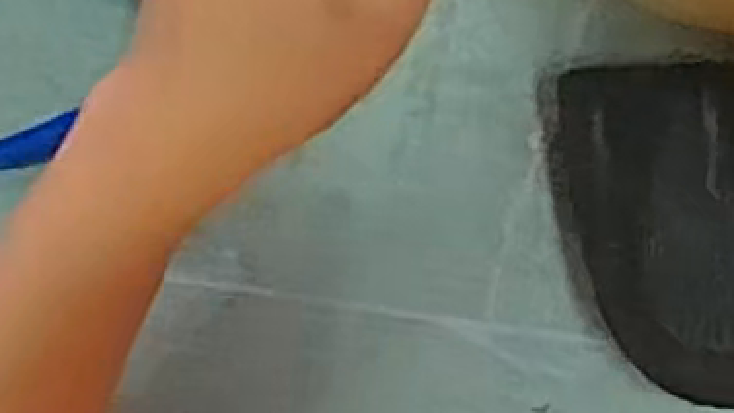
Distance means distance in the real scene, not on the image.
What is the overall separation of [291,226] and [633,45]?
0.435ft

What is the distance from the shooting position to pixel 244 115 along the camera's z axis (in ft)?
0.935

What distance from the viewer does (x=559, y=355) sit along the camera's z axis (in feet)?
1.275

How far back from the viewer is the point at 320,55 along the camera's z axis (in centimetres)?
27.3

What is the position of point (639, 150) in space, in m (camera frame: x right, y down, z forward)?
(0.083, -0.017, 0.359)

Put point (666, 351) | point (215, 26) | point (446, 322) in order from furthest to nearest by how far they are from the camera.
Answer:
point (446, 322), point (666, 351), point (215, 26)

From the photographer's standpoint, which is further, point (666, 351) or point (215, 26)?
point (666, 351)

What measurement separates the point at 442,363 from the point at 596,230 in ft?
0.241

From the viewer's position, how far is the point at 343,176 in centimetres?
41.4

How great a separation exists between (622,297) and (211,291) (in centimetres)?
14.6

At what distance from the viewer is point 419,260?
15.93 inches

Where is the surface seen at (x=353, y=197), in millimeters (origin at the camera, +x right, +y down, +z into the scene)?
(-5, -3, 412)

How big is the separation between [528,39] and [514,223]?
6.1 centimetres

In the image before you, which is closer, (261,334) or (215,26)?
(215,26)

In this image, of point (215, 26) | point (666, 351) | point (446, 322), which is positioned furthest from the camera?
point (446, 322)

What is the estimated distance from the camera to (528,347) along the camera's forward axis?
15.43 inches

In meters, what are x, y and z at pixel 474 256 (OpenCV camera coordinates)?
(0.036, 0.017, 0.398)

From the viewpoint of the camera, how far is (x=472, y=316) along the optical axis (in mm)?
397

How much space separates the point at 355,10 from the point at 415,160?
14.4 cm

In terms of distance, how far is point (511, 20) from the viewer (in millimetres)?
395

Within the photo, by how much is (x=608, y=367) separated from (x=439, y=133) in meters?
0.097

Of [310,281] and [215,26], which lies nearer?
[215,26]

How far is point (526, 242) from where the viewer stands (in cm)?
39.2
